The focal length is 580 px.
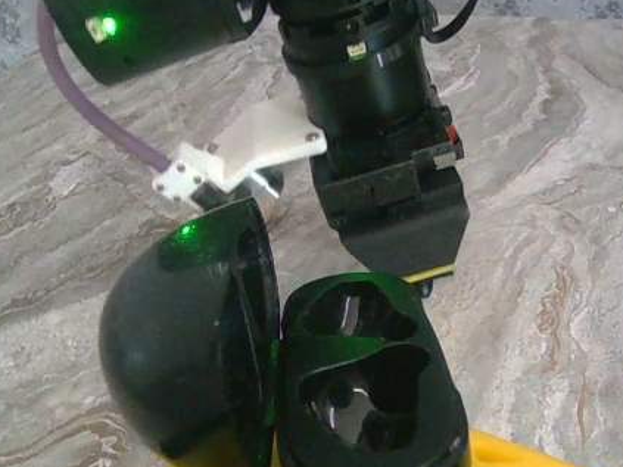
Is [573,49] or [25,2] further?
[25,2]

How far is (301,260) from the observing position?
0.373m

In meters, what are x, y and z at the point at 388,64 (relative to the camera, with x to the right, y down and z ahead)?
(0.031, -0.067, 0.229)

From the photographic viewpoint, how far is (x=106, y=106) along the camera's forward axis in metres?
0.584

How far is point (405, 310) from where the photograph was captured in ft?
0.271

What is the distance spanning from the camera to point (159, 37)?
210 millimetres

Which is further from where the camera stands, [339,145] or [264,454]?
[339,145]

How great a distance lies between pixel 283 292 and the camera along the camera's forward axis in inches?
13.86

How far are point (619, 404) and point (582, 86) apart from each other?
31.5 centimetres

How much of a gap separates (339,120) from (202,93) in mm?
361

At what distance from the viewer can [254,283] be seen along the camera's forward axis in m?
0.079

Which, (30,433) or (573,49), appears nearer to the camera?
(30,433)

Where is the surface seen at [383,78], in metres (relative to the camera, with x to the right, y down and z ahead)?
(0.029, -0.062, 0.233)

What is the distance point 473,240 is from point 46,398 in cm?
26.2

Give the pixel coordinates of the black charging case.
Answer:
(370, 436)

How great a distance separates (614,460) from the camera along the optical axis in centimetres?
24.0

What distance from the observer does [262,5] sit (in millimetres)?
231

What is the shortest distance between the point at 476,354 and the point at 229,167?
157 mm
